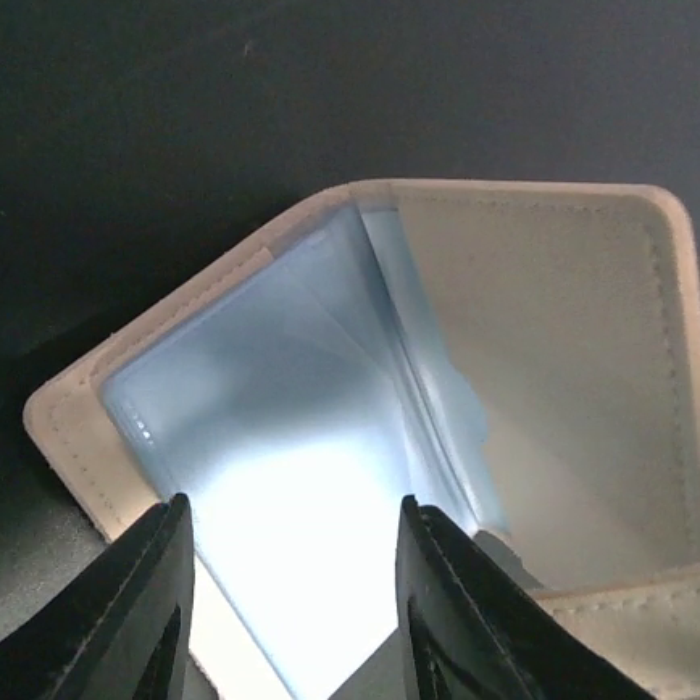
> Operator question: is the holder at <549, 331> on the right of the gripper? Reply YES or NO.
YES
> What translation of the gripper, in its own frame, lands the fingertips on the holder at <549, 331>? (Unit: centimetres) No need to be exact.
4 centimetres right / 3 centimetres up / 1 centimetre forward
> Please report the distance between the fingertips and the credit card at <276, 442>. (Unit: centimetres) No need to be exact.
approx. 3 centimetres
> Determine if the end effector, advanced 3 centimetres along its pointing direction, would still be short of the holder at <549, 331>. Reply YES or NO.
NO
